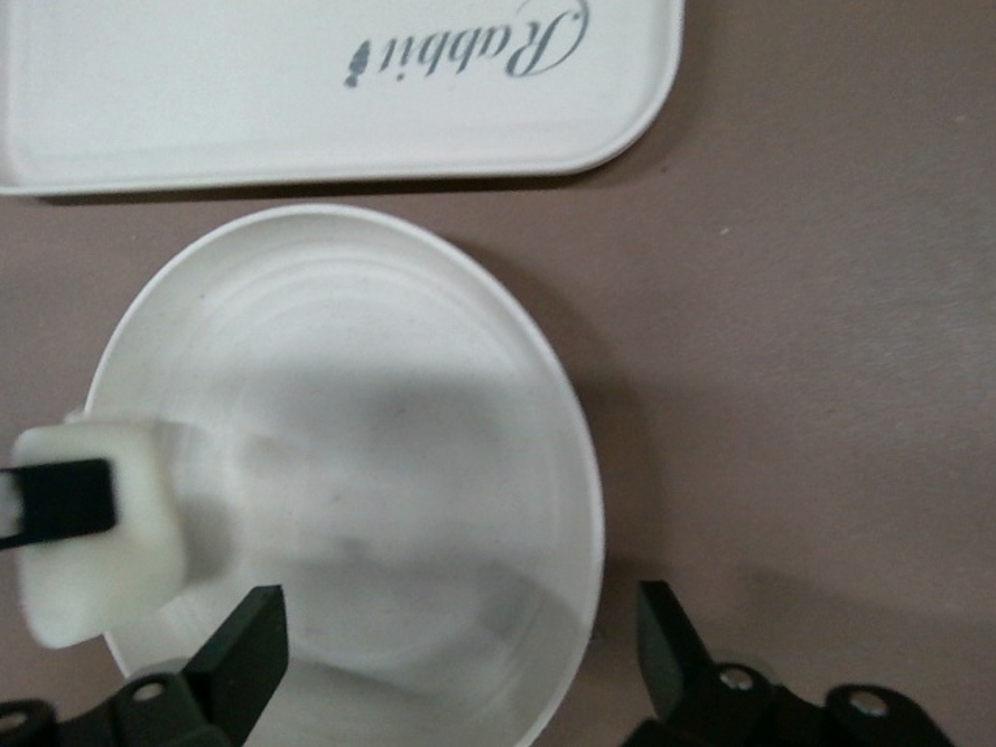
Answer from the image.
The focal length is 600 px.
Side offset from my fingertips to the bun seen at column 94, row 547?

Left by 124 millimeters.

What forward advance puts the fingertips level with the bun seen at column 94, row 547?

35 millimeters.

